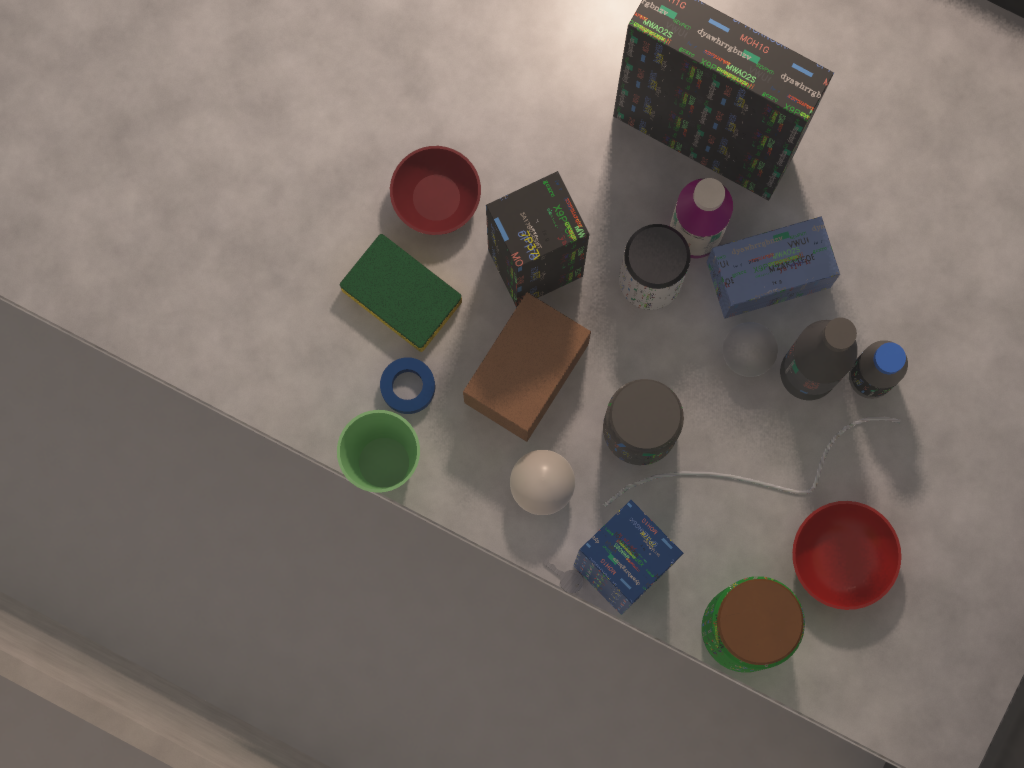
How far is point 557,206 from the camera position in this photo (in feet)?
7.061

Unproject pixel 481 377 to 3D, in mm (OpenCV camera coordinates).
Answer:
(-31, -7, 2254)

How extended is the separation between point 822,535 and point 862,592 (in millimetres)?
71

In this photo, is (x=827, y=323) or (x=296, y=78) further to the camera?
(x=296, y=78)

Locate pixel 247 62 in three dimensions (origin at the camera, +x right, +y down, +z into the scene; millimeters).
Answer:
(-282, -342, 2388)

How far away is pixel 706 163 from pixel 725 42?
0.989ft

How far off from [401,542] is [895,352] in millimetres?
944

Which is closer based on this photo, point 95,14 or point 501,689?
point 95,14

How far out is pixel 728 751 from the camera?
2921 mm

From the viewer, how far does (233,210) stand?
2.363 meters

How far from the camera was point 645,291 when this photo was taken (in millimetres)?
2254

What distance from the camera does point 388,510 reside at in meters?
2.969

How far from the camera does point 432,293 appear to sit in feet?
7.607

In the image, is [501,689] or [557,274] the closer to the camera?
[557,274]

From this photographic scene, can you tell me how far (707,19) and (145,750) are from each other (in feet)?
2.766

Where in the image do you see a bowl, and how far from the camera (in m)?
(435, 190), 2.362 m

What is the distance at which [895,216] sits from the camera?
2362mm

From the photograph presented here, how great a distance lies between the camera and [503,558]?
7.570 feet
